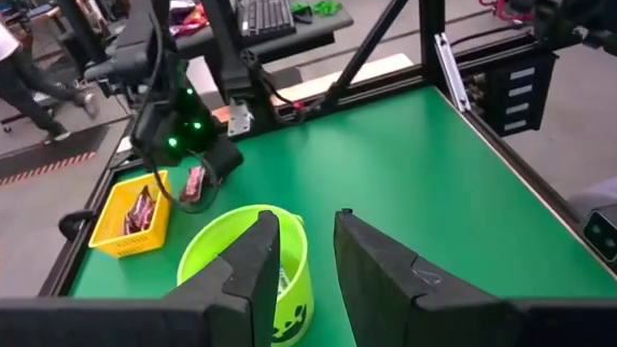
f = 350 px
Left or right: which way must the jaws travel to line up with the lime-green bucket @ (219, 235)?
left

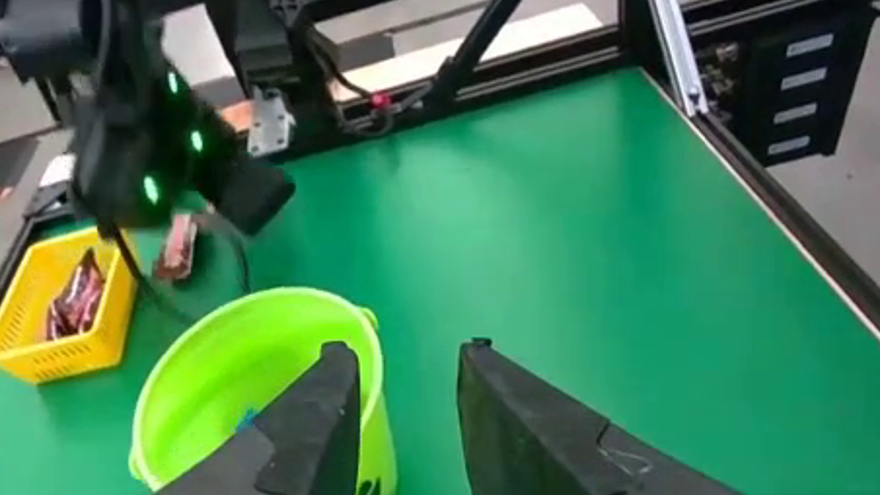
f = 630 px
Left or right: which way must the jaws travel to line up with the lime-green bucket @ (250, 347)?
left

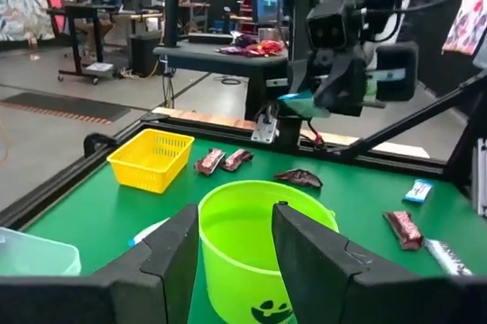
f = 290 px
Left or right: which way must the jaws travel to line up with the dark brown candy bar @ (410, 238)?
right

